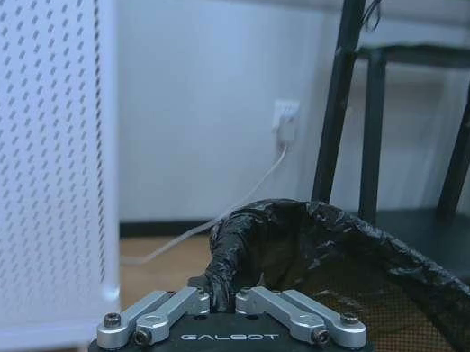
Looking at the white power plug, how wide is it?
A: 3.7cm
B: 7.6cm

B

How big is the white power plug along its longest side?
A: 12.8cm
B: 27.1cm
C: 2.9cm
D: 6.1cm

A

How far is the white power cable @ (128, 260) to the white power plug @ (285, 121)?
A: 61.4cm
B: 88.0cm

A

